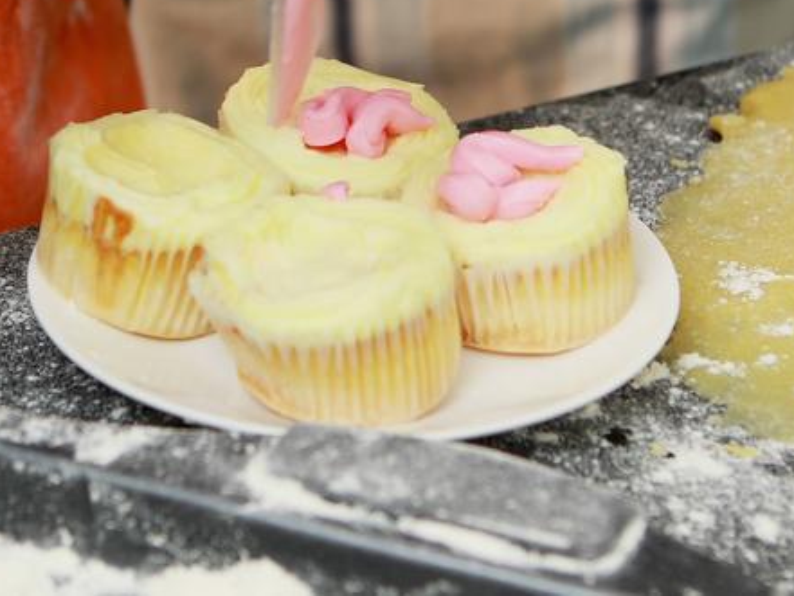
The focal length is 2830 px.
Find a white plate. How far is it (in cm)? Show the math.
Pixel: (458, 416)
Edge pixels: (51, 341), (663, 346)
Size in the image = sqrt((663 - 51)^2 + (346 - 341)^2) = 612 px
Real size ≈ 18.2 cm
Depth = focal length * real size / size in the image = 2830 * 18.2 / 612 = 84.2 cm
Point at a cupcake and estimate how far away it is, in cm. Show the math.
Pixel: (333, 308)
Edge pixels: (206, 249), (456, 361)
Size in the image = sqrt((456 - 206)^2 + (361 - 249)^2) = 274 px
Real size ≈ 7.9 cm
Depth = focal length * real size / size in the image = 2830 * 7.9 / 274 = 81.6 cm
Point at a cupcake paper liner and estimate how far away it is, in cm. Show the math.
Pixel: (355, 371)
Edge pixels: (242, 380), (458, 359)
Size in the image = sqrt((458 - 242)^2 + (380 - 359)^2) = 217 px
Real size ≈ 6.3 cm
Depth = focal length * real size / size in the image = 2830 * 6.3 / 217 = 82.2 cm
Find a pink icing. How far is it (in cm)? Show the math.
Pixel: (359, 121)
Edge pixels: (301, 123), (431, 117)
Size in the image = sqrt((431 - 301)^2 + (123 - 117)^2) = 130 px
Real size ≈ 4.1 cm
Depth = focal length * real size / size in the image = 2830 * 4.1 / 130 = 89.3 cm
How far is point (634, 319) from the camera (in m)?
0.860
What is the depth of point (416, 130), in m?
0.906
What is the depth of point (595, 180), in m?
0.864
